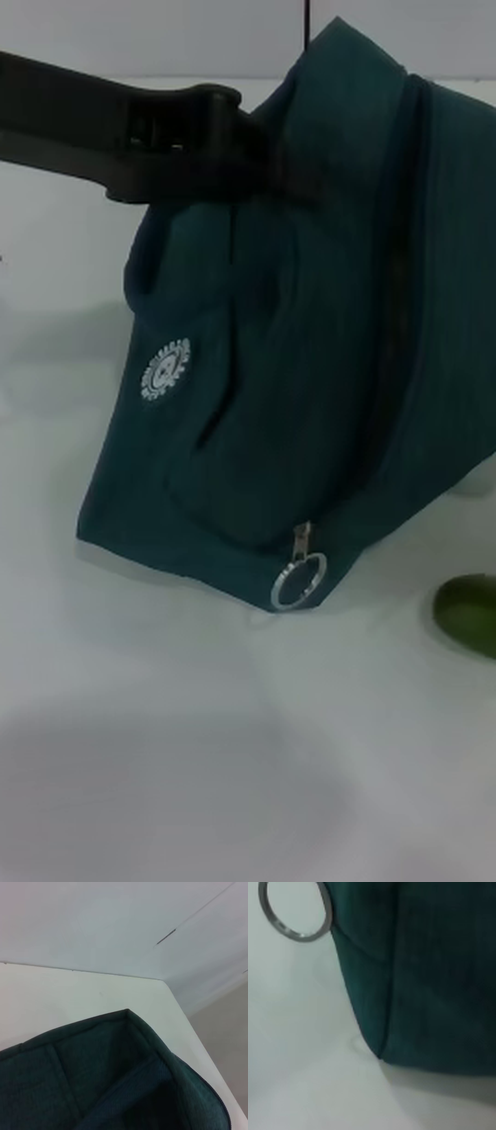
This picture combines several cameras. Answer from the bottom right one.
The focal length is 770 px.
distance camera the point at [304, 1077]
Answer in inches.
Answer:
Close to 12.6 in.
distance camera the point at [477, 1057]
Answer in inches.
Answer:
Close to 10.1 in.
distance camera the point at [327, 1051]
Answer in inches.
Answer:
Close to 12.9 in.
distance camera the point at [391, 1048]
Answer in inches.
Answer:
Close to 11.2 in.
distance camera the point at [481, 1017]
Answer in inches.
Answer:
Close to 9.1 in.
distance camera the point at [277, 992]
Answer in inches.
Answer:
Close to 14.2 in.
